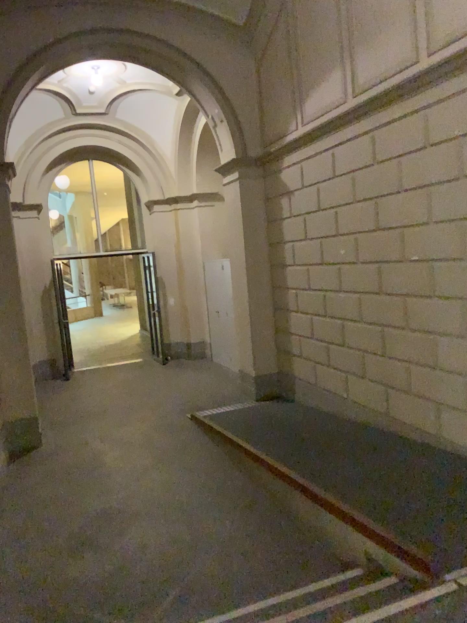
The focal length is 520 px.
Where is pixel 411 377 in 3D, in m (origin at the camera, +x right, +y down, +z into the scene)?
(1.47, 0.56, 4.32)

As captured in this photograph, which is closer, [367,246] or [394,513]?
[394,513]

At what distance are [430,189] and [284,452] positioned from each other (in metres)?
2.45

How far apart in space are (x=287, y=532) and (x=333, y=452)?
0.91 metres

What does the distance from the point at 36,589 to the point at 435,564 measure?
2.35 meters

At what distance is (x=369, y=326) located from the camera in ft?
16.0

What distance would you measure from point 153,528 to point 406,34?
4.14 m

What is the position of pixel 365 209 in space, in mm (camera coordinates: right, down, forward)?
(1178, -906, 4676)

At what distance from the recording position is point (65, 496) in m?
4.38

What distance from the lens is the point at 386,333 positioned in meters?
4.61

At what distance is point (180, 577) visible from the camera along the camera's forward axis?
3.17 metres

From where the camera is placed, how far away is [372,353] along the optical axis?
4.89 m

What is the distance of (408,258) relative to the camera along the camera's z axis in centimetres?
417

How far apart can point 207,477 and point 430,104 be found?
3475mm

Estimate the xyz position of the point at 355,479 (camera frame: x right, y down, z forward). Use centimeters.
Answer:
(85, 119, 364)

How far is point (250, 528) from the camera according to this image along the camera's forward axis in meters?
3.67

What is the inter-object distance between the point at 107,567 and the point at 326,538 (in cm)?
142

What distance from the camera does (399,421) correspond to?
4.55 meters

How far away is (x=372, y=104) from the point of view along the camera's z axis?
4375 millimetres
